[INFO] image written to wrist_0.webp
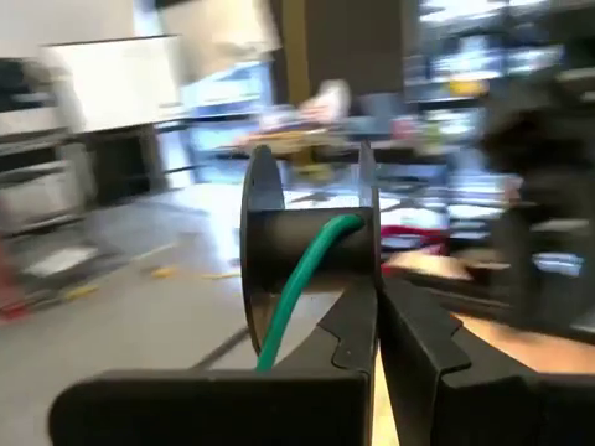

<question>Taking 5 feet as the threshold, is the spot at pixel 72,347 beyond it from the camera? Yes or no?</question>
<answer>yes</answer>
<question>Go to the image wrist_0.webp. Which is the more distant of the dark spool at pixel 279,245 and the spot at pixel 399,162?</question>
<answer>spot at pixel 399,162</answer>
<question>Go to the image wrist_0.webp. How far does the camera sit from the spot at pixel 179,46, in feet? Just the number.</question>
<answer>15.2</answer>
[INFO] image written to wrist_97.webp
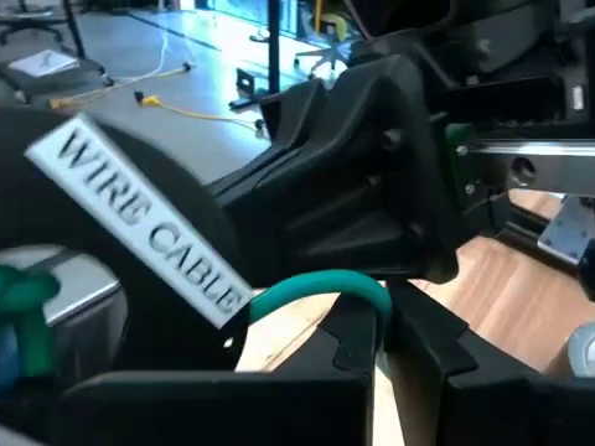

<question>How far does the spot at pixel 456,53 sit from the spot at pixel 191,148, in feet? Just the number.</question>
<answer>8.0</answer>
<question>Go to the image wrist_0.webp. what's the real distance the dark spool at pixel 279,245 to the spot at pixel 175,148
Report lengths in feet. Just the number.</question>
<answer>16.8</answer>
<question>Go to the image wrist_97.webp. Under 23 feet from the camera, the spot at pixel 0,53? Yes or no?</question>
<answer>yes</answer>
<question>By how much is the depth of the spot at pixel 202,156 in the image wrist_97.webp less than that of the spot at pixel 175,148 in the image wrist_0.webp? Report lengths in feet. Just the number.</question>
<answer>8.5</answer>
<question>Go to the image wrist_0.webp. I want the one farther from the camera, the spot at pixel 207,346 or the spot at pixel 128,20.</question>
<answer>spot at pixel 128,20</answer>
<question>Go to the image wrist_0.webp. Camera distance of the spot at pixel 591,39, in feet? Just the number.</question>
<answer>0.7</answer>
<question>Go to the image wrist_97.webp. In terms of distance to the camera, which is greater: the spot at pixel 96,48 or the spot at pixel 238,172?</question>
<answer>spot at pixel 96,48</answer>
